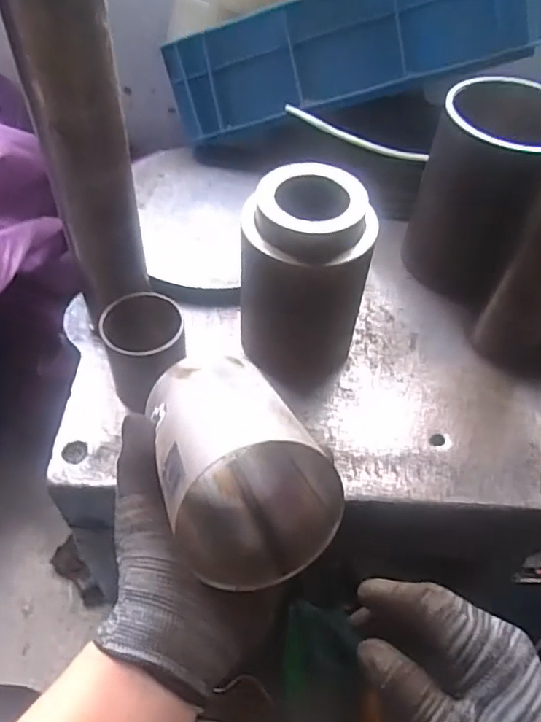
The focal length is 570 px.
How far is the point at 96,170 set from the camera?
0.436 meters

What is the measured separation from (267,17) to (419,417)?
1.578 ft

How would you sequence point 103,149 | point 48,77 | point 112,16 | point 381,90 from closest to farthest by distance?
1. point 48,77
2. point 103,149
3. point 381,90
4. point 112,16

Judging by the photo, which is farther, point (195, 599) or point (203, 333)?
point (203, 333)

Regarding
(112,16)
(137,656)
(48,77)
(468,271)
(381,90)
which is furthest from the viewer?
(112,16)

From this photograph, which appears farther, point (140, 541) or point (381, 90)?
point (381, 90)

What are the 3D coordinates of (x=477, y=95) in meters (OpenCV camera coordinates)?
(0.207, -0.265, 0.568)

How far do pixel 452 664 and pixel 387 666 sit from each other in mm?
35

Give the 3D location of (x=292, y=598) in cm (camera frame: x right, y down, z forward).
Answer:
(3.0, 32.6, 78.3)

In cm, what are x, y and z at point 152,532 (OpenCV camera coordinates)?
(-6.5, 9.5, 31.6)

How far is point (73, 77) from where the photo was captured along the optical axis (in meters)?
0.378

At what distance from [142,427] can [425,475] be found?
0.869 ft

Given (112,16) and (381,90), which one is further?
(112,16)

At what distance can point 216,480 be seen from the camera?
409 mm

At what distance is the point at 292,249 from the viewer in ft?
1.441

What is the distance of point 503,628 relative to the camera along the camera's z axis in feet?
1.057

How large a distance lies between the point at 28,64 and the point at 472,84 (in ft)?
1.347

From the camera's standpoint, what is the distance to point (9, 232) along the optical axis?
718mm

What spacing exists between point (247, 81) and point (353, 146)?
0.150m

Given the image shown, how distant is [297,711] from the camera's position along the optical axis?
2.403ft

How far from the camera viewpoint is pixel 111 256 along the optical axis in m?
0.501

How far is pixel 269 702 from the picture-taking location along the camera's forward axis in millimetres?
737

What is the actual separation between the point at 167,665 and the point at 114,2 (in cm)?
94.0
